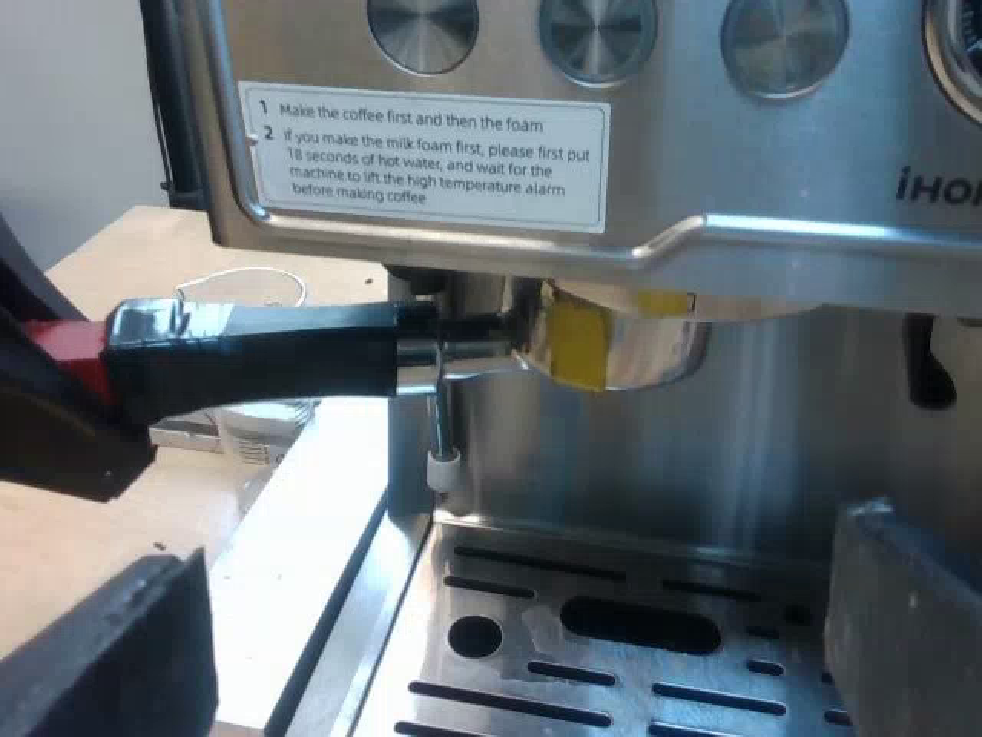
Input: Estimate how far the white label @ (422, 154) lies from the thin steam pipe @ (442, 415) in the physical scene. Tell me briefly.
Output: ~6.9 inches
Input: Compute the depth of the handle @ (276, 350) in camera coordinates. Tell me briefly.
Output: 9.6 inches, roughly.
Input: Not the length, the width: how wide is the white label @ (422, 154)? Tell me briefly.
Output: It measures about 1.0 inches.
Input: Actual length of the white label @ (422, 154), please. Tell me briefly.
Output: around 2.7 inches
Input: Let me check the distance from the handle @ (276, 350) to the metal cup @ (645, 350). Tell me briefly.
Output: I'd say 3.8 inches.
